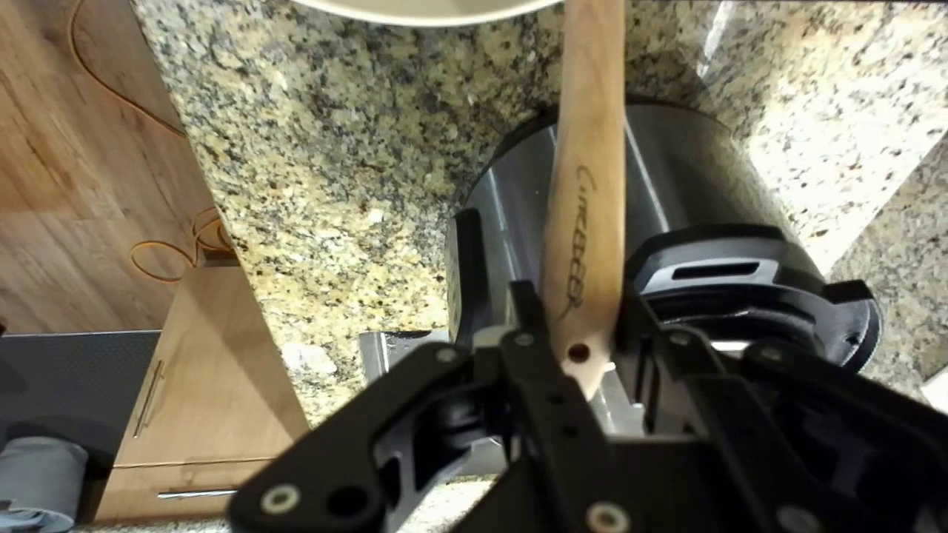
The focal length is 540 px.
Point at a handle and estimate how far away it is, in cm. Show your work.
Position in the image: (583, 235)
Opposite edges: (550, 195), (625, 200)
Apparent span = √((625 - 550)² + (200 - 195)²) = 75 px
Physical span ≈ 2.1 cm
Distance = focal length · physical span / apparent span = 540 · 2.1 / 75 = 15.1 cm
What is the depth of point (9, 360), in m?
2.123
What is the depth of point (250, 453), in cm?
128.2
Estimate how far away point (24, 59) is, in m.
1.234
